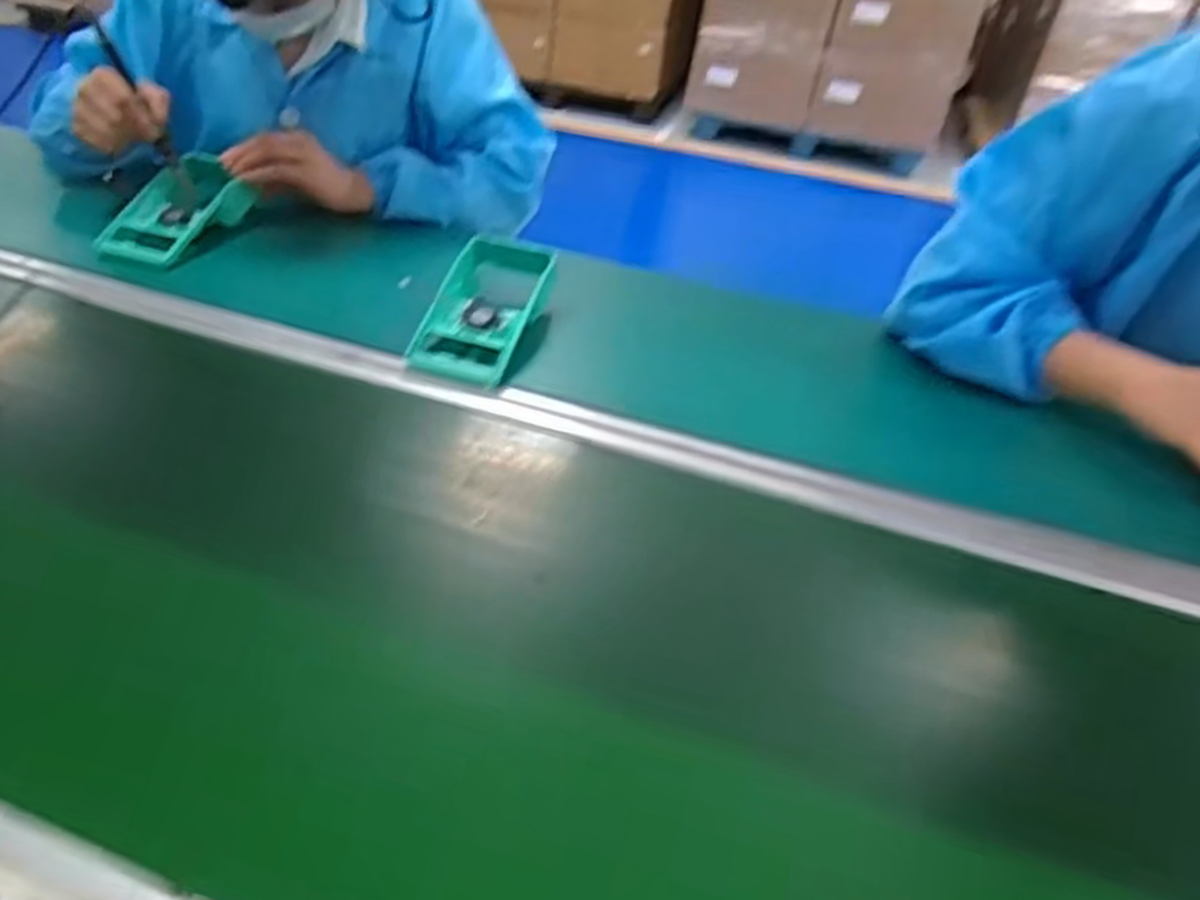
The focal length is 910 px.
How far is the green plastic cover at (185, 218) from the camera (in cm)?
89.5
